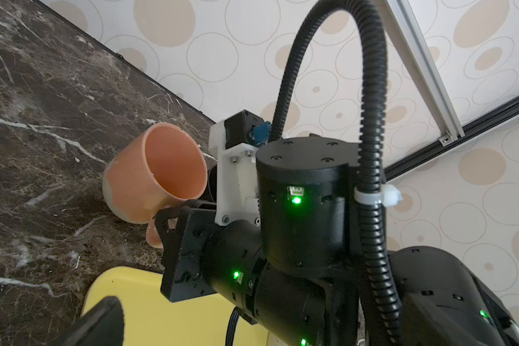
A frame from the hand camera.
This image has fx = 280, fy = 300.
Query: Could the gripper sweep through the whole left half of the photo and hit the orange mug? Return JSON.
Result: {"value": "yes"}
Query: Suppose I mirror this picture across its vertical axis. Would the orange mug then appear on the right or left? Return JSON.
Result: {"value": "right"}
